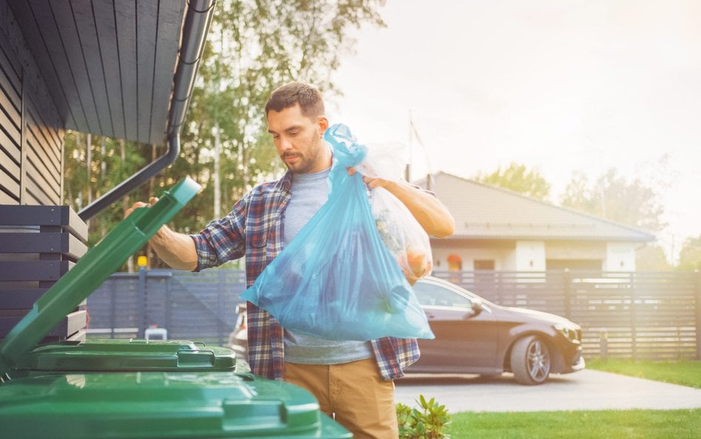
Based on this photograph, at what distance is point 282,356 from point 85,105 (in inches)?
187

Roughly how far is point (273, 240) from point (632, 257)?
23816 mm

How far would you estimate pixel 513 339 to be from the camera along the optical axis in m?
9.88

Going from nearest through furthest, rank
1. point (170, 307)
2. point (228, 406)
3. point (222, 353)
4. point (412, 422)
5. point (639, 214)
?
point (228, 406), point (222, 353), point (412, 422), point (170, 307), point (639, 214)

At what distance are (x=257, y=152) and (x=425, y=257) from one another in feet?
70.7

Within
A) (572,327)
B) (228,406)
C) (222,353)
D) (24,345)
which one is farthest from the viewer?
(572,327)

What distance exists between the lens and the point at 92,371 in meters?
1.91

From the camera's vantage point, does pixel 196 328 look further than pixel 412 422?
Yes

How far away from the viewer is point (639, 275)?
44.4ft

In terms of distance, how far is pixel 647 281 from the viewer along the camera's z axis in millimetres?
13469

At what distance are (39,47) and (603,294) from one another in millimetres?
11286

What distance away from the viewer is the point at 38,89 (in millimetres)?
5672

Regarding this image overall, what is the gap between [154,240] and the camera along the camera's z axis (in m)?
2.38

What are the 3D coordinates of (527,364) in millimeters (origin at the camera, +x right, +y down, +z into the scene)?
(2444, 2000, 9812)

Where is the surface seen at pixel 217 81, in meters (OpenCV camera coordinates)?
(-4.41, -4.54, 23.47)

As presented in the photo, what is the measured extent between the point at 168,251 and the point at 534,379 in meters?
8.36

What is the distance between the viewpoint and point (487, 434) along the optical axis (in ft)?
20.3

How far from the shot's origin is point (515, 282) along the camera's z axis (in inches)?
526

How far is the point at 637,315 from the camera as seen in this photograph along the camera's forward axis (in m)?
13.3

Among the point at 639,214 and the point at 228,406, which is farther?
the point at 639,214

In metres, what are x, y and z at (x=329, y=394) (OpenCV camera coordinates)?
(-0.07, 0.61, 2.48)

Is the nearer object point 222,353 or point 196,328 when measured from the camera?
point 222,353

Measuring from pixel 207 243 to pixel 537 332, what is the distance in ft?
26.4
